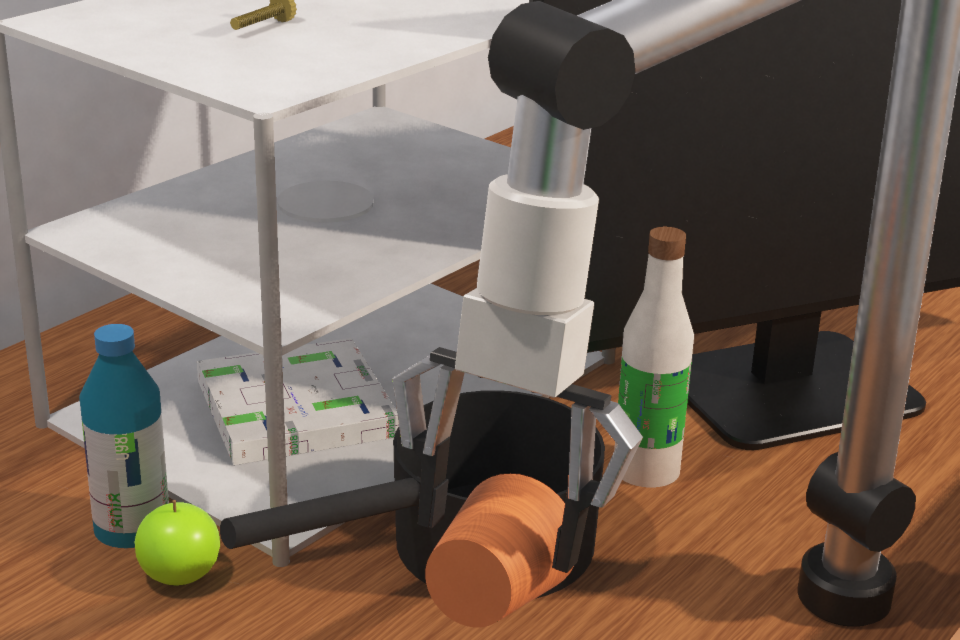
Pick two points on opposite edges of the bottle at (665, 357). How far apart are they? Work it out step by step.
True size ≈ 5.8 cm
Edge pixels: (622, 354), (691, 359)
Apparent size = √((691 - 622)² + (359 - 354)²) = 69 px
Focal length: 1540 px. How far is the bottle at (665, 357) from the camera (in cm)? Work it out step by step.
Depth = focal length · true size / apparent size = 1540 · 5.8 / 69 = 129.4 cm
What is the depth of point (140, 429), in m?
1.212
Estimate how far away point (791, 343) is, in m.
1.493
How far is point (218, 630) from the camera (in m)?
1.167
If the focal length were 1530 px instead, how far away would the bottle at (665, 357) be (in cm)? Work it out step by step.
Depth = focal length · true size / apparent size = 1530 · 5.8 / 69 = 128.6 cm
